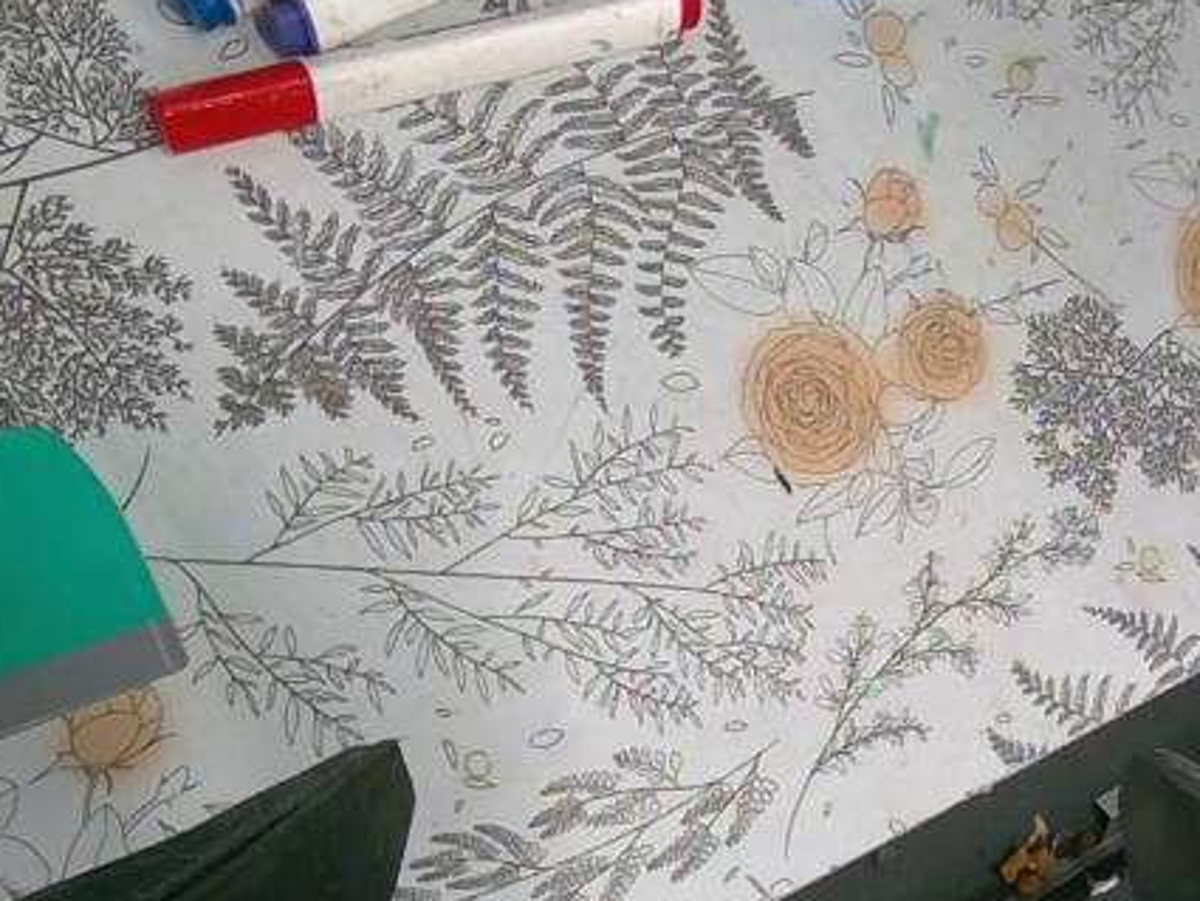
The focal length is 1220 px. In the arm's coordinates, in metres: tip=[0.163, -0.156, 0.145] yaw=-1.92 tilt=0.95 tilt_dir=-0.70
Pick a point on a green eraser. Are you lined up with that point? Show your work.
Green eraser: pixel (1, 566)
Where the gripper would land if it went straight down: (501, 702)
Offset right in the image ≈ -0.094 m
Offset up in the image ≈ 0.028 m
Image right, in the arm's axes = (cos(yaw), sin(yaw)) = (cos(-1.92), sin(-1.92)) = (-0.342, -0.940)
Image up, in the arm's axes = (-sin(yaw), cos(yaw)) = (0.940, -0.342)
Move = offset right × image right + offset up × image up = -0.094 × (-0.342, -0.940) + 0.028 × (0.940, -0.342) = (0.058, 0.079) m
Target = tip + move = (0.163, -0.156) + (0.058, 0.079) = (0.221, -0.077) m
Distance to move = √(0.058² + 0.079²) = 0.098 m
Lined up (within 0.02 m)? 0.098 ≥ 0.02, so no
